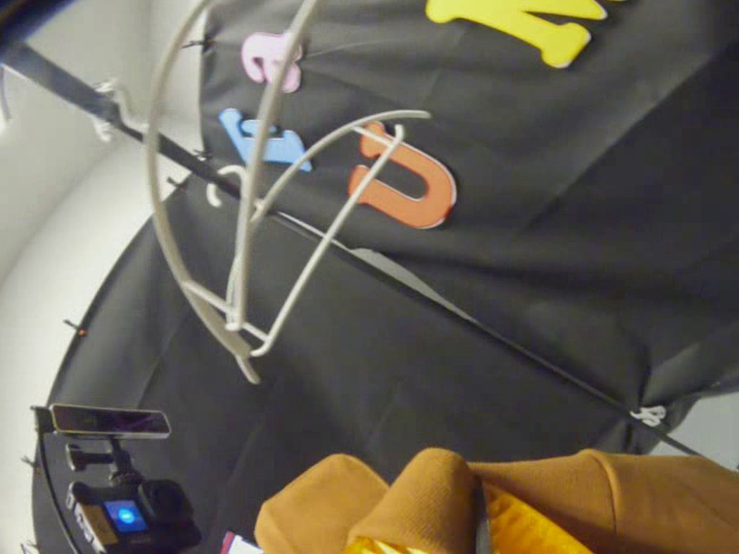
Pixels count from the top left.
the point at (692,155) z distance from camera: 44.7cm
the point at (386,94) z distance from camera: 73.6cm
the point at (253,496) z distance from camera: 101.5cm
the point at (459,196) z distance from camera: 83.3cm
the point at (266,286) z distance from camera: 106.7cm
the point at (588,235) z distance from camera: 70.0cm
